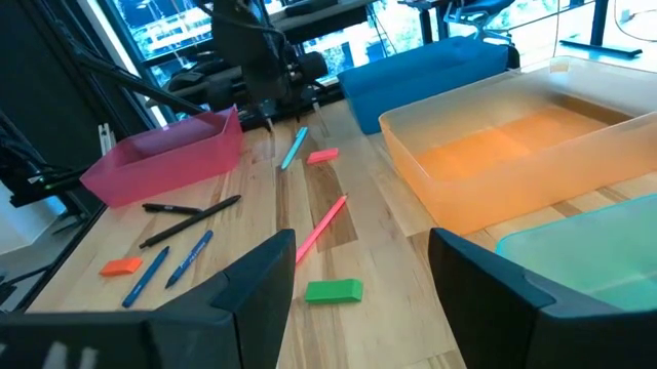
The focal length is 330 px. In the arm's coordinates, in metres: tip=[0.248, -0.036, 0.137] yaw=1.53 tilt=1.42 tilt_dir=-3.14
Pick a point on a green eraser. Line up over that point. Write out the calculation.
Green eraser: at (326, 291)
Spot straight below the gripper: below the image
Gap right in the image ~ -0.058 m
Gap up in the image ~ 0.120 m
Image right, in the arm's axes = (cos(yaw), sin(yaw)) = (cos(1.53), sin(1.53)) = (0.041, 0.999)
Image up, in the arm's axes = (-sin(yaw), cos(yaw)) = (-0.999, 0.041)
Move = gap right * image right + gap up * image up = -0.058 * (0.041, 0.999) + 0.120 * (-0.999, 0.041) = (-0.122, -0.053) m
Goal = tip + move = (0.248, -0.036) + (-0.122, -0.053) = (0.126, -0.089) m
Length of the move = sqrt((-0.122)**2 + (-0.053)**2) = 0.133 m
Lined up before the move (within 0.02 m)? 0.133 >= 0.02, so no
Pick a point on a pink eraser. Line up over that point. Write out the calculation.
Pink eraser: at (322, 155)
Spot straight below the gripper: below the image
Gap right in the image ~ -0.069 m
Gap up in the image ~ 0.388 m
Image right, in the arm's axes = (cos(yaw), sin(yaw)) = (cos(1.53), sin(1.53)) = (0.041, 0.999)
Image up, in the arm's axes = (-sin(yaw), cos(yaw)) = (-0.999, 0.041)
Move = gap right * image right + gap up * image up = -0.069 * (0.041, 0.999) + 0.388 * (-0.999, 0.041) = (-0.390, -0.053) m
Goal = tip + move = (0.248, -0.036) + (-0.390, -0.053) = (-0.142, -0.089) m
Length of the move = sqrt((-0.390)**2 + (-0.053)**2) = 0.394 m
Lined up before the move (within 0.02 m)? 0.394 >= 0.02, so no
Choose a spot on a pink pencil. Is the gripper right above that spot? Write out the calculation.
Pink pencil: at (332, 213)
Spot straight below the gripper: below the image
Gap right in the image ~ -0.054 m
Gap up in the image ~ 0.234 m
Image right, in the arm's axes = (cos(yaw), sin(yaw)) = (cos(1.53), sin(1.53)) = (0.041, 0.999)
Image up, in the arm's axes = (-sin(yaw), cos(yaw)) = (-0.999, 0.041)
Move = gap right * image right + gap up * image up = -0.054 * (0.041, 0.999) + 0.234 * (-0.999, 0.041) = (-0.236, -0.044) m
Goal = tip + move = (0.248, -0.036) + (-0.236, -0.044) = (0.012, -0.080) m
Length of the move = sqrt((-0.236)**2 + (-0.044)**2) = 0.240 m
Lined up (within 0.02 m)? 0.240 >= 0.02, so no
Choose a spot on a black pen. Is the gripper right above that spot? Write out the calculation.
Black pen: at (231, 200)
Spot straight below the gripper: below the image
Gap right in the image ~ -0.202 m
Gap up in the image ~ 0.315 m
Image right, in the arm's axes = (cos(yaw), sin(yaw)) = (cos(1.53), sin(1.53)) = (0.041, 0.999)
Image up, in the arm's axes = (-sin(yaw), cos(yaw)) = (-0.999, 0.041)
Move = gap right * image right + gap up * image up = -0.202 * (0.041, 0.999) + 0.315 * (-0.999, 0.041) = (-0.323, -0.189) m
Goal = tip + move = (0.248, -0.036) + (-0.323, -0.189) = (-0.075, -0.225) m
Length of the move = sqrt((-0.323)**2 + (-0.189)**2) = 0.374 m
Lined up (within 0.02 m)? 0.374 >= 0.02, so no
